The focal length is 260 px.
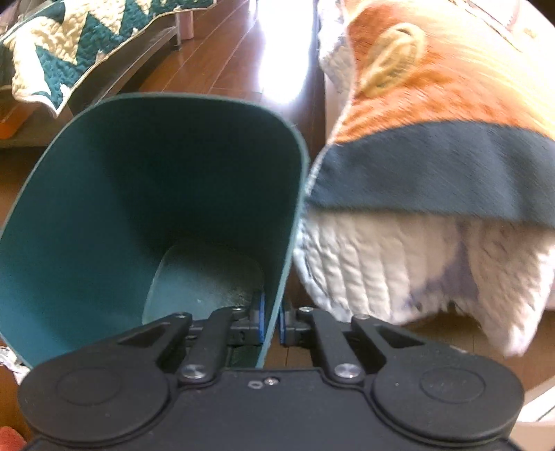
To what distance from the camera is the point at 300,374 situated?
0.057 meters

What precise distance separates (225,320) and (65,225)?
0.529 feet

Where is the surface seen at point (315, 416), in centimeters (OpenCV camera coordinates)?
(0.7, 3.6, 4.2)

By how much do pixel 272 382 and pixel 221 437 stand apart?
20mm

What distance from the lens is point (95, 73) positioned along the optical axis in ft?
1.120

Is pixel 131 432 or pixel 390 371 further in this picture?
pixel 390 371

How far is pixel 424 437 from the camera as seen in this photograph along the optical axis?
3.2 centimetres

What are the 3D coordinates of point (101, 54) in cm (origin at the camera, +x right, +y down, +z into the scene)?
(-36.7, -38.2, 32.4)

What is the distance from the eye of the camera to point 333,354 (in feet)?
0.215

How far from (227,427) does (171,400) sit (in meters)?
0.015

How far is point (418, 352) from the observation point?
0.198ft

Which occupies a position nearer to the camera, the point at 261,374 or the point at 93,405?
the point at 93,405

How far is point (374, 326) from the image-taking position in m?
0.084

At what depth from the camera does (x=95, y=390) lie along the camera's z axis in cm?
3.9

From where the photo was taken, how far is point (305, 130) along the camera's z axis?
23.81 inches

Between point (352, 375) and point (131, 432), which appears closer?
point (131, 432)
